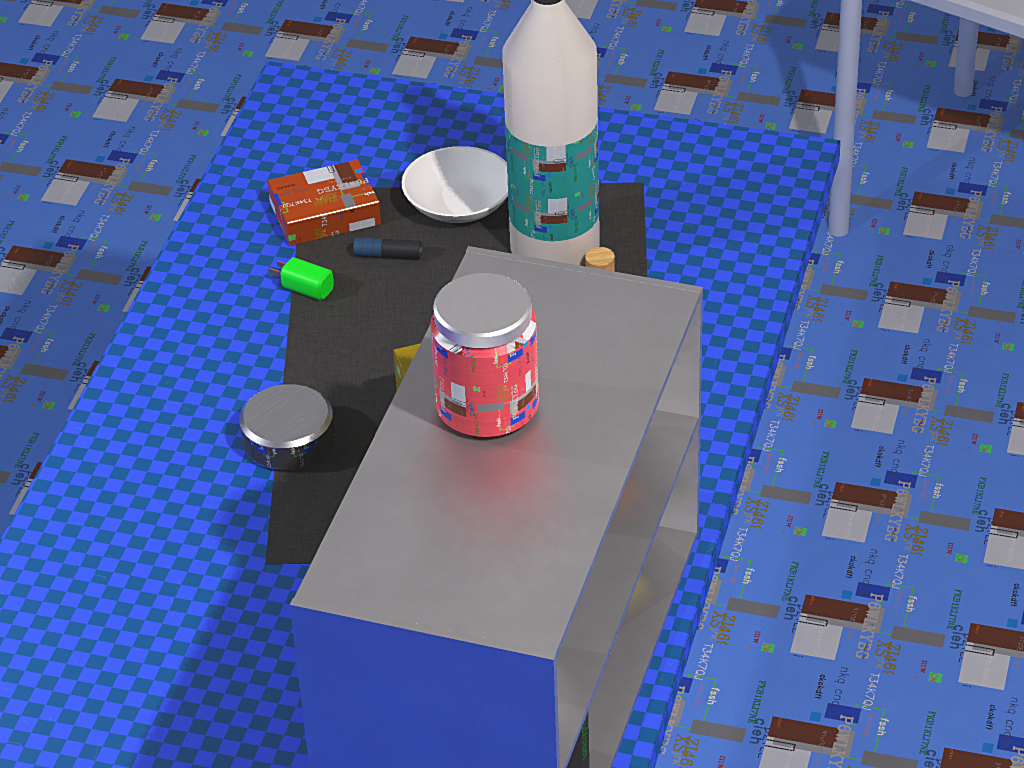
Comparing the jar located at [484, 355] and the bowl located at [456, 183], the smaller distance from the camera belongs to the jar.
Looking through the camera, the box located at [324, 202] is about 2.88m away.
The z-distance from the camera to the battery located at [387, 248] is 2.84m.
In reality, the jar located at [484, 355] is 0.08m wide.
At its longest, the jar located at [484, 355] measures roughly 0.13m.
The box located at [324, 202] is approximately 0.10m in width.
